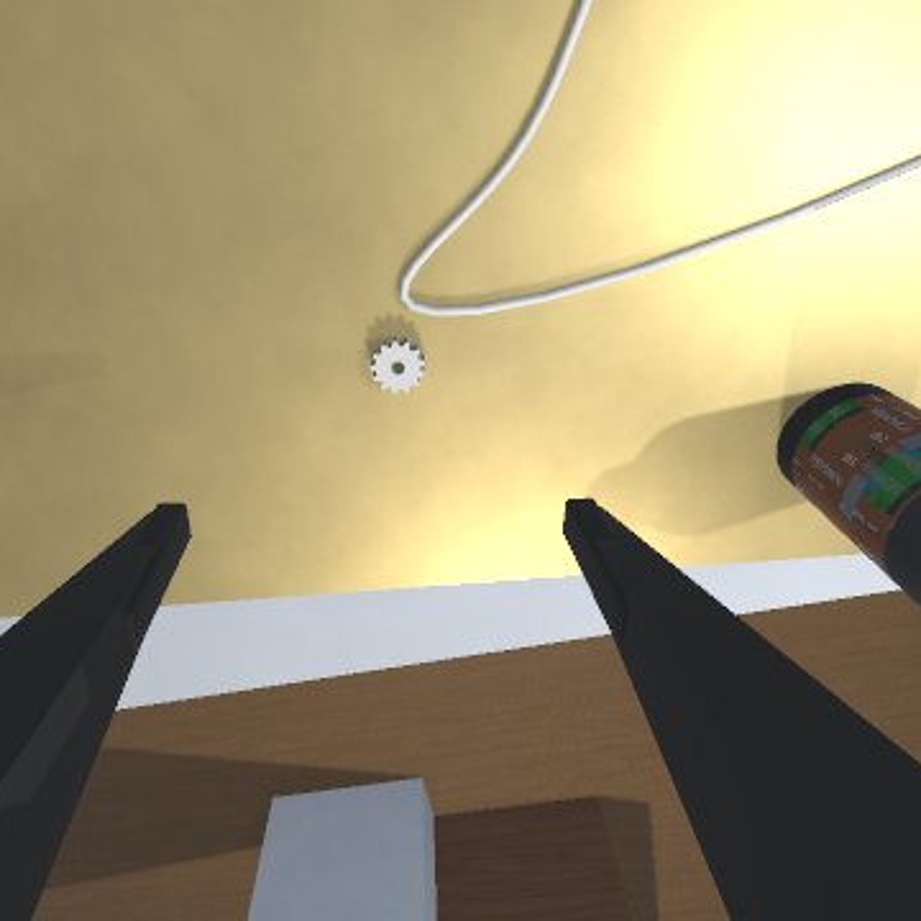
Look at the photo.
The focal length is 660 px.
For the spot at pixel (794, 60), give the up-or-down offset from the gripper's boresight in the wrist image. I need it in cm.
up 10.2 centimeters
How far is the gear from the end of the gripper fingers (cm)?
15.8 centimeters
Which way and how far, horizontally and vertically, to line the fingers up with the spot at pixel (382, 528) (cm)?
right 0.2 centimeters / down 10.5 centimeters
